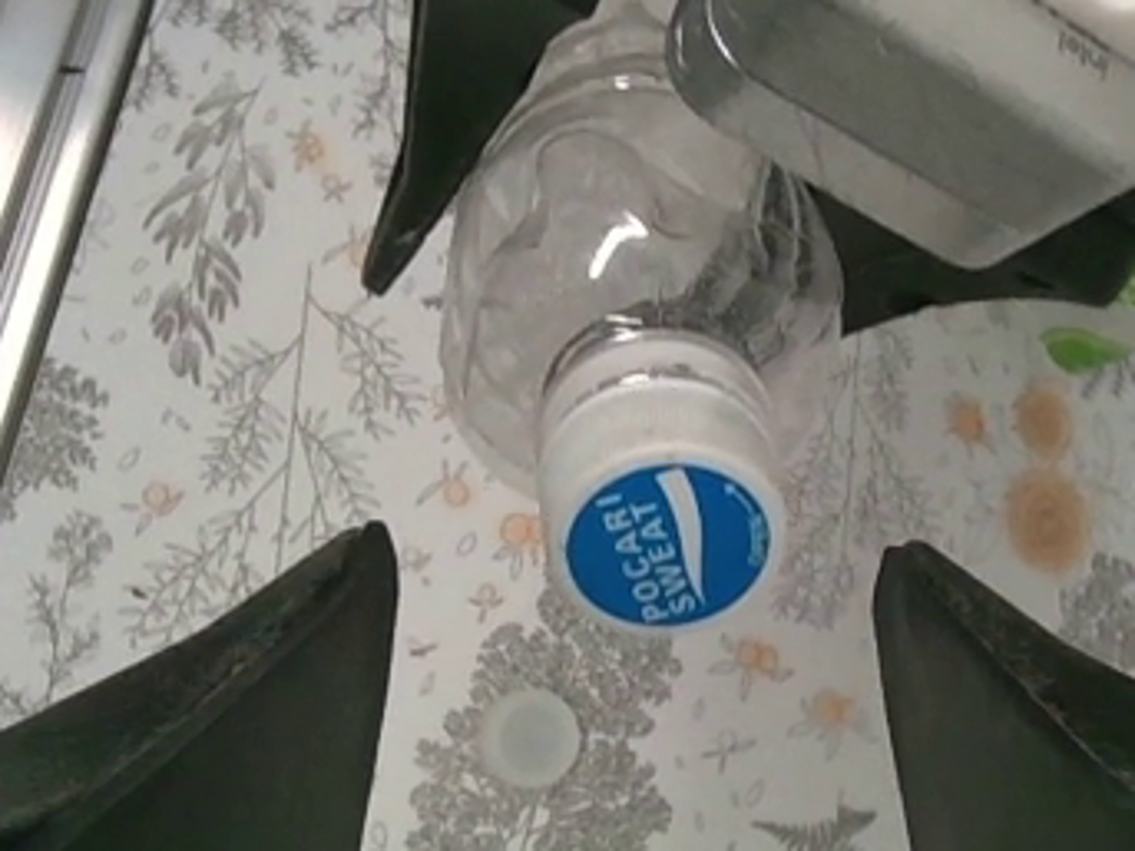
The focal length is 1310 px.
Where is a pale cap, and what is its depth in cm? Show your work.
Location: (534, 743)
Endpoints: (478, 738), (580, 738)
Span in the image = 580 - 478 = 102 px
Actual span ≈ 3.5 cm
Depth = focal length · actual span / span in the image = 1310 · 3.5 / 102 = 45.0 cm
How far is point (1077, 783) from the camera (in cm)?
8.2
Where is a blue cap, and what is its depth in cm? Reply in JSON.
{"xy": [673, 538], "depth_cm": 15.3}
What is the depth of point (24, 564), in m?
0.394
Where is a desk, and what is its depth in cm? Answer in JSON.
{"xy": [249, 276], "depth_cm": 43.9}
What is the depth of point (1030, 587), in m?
0.523
